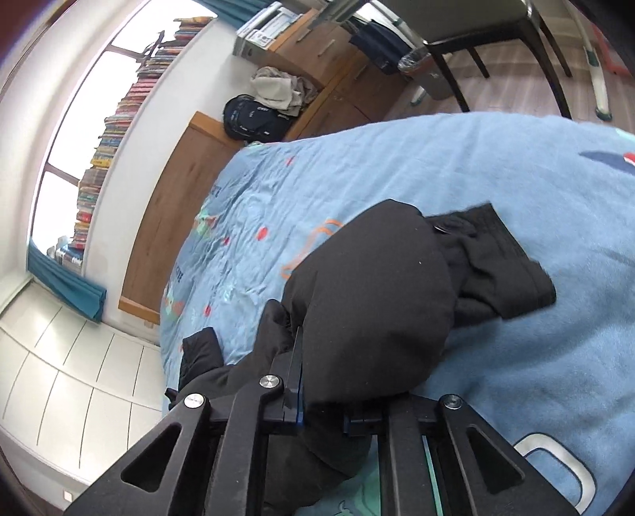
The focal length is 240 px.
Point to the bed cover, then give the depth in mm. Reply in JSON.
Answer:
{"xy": [516, 167], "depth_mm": 130}

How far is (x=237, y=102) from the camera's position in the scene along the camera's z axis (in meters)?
1.16

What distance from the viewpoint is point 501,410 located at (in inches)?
3.52

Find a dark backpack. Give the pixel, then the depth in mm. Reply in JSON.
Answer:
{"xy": [254, 118], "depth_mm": 1167}

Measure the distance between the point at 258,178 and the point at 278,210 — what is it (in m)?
0.42

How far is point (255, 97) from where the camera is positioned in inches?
47.31

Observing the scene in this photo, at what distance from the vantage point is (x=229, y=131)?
121.1 cm

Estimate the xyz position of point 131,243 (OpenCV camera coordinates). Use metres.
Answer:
(-1.354, -0.192, 1.326)

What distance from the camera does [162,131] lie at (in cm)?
112.9

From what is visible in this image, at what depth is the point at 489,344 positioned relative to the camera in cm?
11.0

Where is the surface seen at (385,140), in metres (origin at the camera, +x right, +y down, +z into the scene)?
(0.085, -0.178, 0.293)

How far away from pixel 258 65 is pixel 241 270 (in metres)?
1.43

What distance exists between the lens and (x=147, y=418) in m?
1.03

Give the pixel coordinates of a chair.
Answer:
(476, 35)

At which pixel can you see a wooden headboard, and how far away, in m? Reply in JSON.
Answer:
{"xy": [178, 206], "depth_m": 1.348}

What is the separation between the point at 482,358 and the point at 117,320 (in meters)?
2.28

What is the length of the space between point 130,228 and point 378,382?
1.85 m

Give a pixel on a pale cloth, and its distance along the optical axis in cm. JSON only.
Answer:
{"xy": [277, 91], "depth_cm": 110.2}

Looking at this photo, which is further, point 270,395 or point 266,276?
point 266,276

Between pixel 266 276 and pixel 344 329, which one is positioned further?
pixel 266 276

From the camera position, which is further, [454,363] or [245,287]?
[245,287]

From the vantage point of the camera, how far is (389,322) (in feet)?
0.23

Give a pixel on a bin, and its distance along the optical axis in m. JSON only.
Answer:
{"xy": [424, 71], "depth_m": 0.773}
